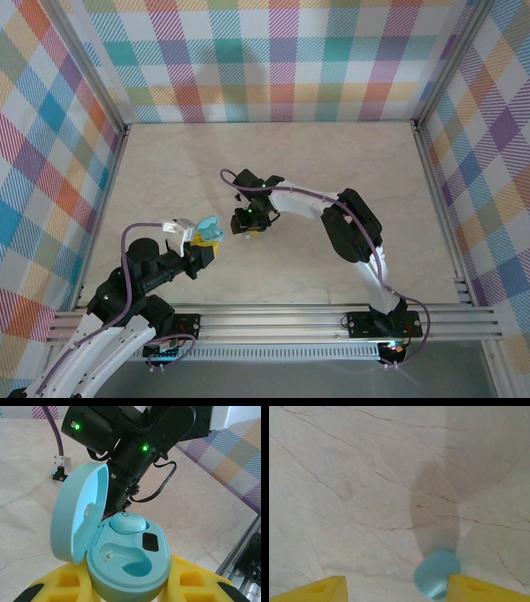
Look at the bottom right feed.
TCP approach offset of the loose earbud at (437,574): 9 millimetres.
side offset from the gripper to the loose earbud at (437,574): Right by 17 millimetres.
